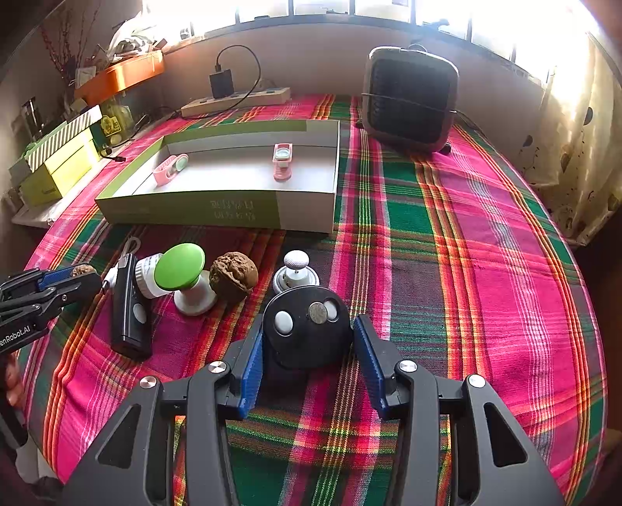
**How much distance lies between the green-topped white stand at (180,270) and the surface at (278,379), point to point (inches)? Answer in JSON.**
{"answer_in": 3.1}

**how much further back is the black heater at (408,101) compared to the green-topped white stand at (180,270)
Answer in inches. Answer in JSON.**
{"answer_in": 3.9}

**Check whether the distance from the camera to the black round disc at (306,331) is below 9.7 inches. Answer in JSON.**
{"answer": true}

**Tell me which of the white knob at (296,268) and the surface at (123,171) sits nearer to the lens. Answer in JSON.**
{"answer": "white knob at (296,268)"}

